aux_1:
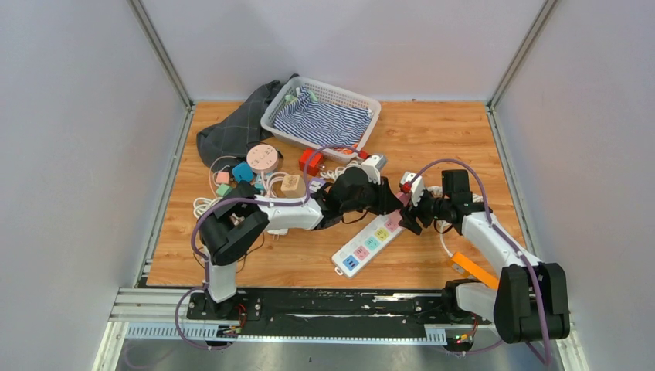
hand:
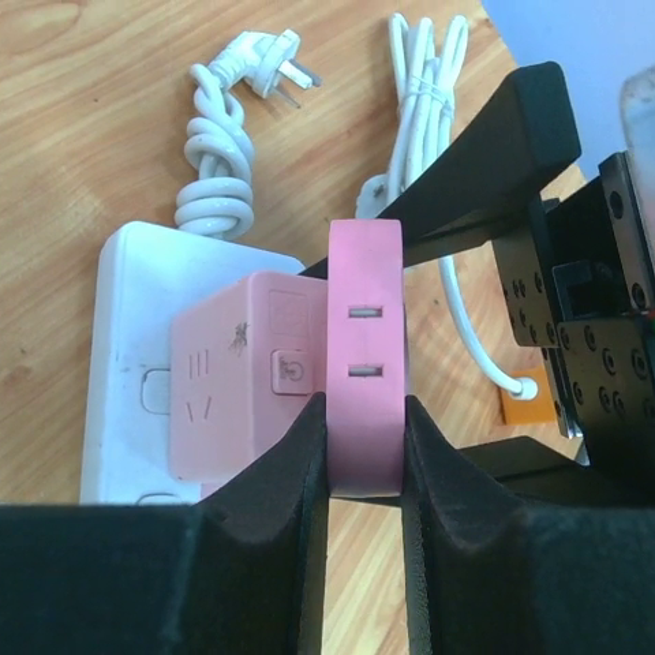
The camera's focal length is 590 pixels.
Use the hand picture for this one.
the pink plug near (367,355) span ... 6.0 centimeters.
